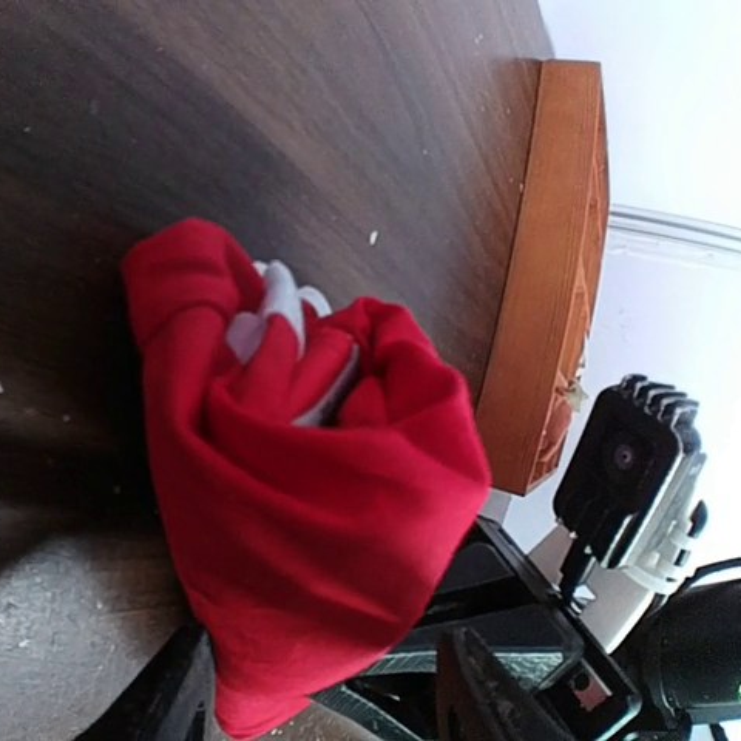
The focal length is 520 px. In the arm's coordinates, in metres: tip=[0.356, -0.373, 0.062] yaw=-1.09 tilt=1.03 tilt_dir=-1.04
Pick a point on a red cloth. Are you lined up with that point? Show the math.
Red cloth: pixel (315, 536)
Going straight down, the gripper lands at: (329, 651)
Error right in the picture ≈ -0.004 m
Error up in the picture ≈ 0.034 m
Picture right, in the arm's axes = (cos(yaw), sin(yaw)) = (cos(-1.09), sin(-1.09)) = (0.462, -0.887)
Picture up, in the arm's axes = (-sin(yaw), cos(yaw)) = (0.887, 0.462)
Move = error right * picture right + error up * picture up = -0.004 * (0.462, -0.887) + 0.034 * (0.887, 0.462) = (0.028, 0.019) m
New position = tip + move = (0.356, -0.373) + (0.028, 0.019) = (0.384, -0.354) m
Distance to move = sqrt(0.028^2 + 0.019^2) = 0.034 m
Lined up (within 0.02 m)? 0.034 >= 0.02, so no
